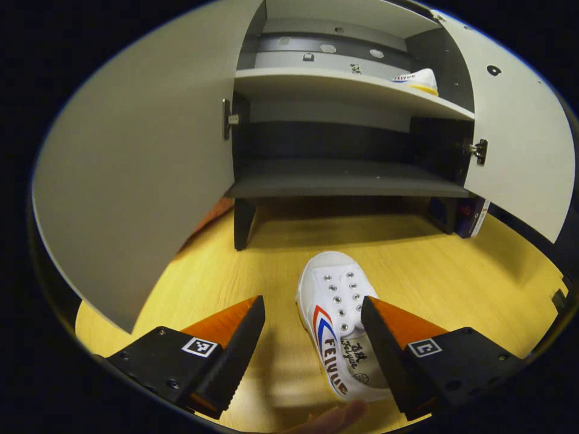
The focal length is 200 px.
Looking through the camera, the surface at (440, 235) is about 33.3 centimeters away.
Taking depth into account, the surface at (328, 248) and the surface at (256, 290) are 14.8 centimeters apart.
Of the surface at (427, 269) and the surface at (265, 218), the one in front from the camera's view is the surface at (427, 269).
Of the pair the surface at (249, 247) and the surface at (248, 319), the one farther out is the surface at (249, 247).
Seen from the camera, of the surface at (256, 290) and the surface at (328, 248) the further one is the surface at (328, 248).
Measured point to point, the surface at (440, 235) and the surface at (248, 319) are 42.9 centimeters apart.
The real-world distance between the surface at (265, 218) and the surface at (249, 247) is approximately 10.8 centimeters.
